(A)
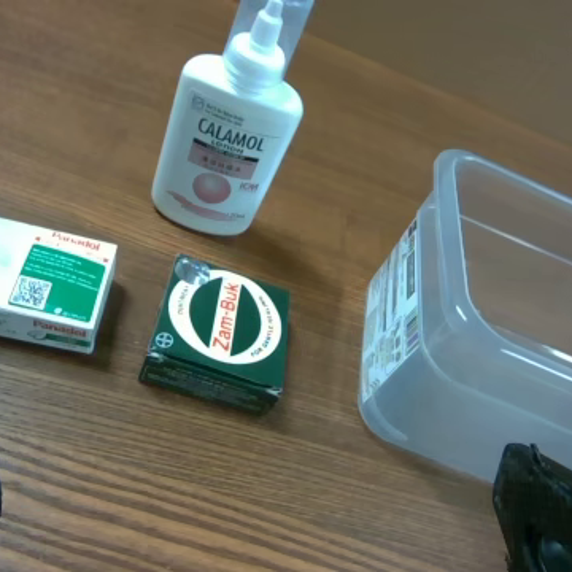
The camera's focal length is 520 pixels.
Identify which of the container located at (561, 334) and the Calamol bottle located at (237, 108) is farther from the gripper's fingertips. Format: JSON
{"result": "container"}

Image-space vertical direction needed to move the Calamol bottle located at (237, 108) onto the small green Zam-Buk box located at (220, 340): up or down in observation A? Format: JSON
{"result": "down"}

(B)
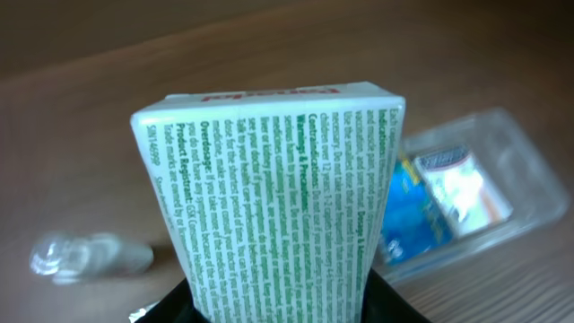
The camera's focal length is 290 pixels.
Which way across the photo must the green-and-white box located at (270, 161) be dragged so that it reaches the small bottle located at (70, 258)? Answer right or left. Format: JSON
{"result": "left"}

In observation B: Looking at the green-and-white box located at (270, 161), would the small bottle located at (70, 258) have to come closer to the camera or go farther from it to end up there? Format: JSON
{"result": "closer"}

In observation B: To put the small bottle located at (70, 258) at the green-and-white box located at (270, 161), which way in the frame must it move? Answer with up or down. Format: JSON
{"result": "up"}

